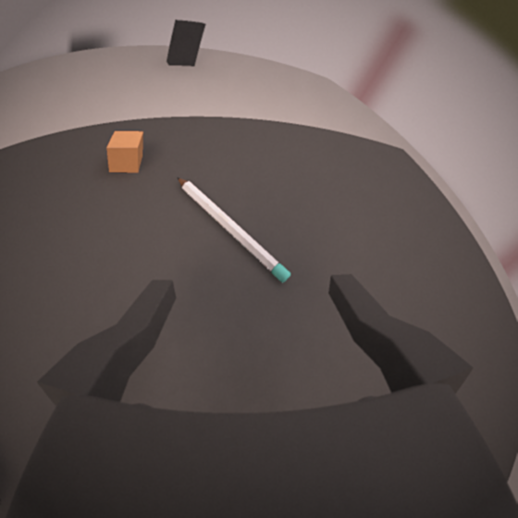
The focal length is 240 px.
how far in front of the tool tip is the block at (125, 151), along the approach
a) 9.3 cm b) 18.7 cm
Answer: a) 9.3 cm
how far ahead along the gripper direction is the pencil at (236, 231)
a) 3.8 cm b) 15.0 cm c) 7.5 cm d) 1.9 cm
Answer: c) 7.5 cm
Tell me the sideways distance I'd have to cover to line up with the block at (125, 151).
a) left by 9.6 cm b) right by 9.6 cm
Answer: a) left by 9.6 cm
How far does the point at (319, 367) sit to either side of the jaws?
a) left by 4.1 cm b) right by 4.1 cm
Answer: b) right by 4.1 cm
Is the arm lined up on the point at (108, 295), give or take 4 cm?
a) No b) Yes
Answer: a) No
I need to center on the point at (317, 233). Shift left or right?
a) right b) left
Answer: a) right
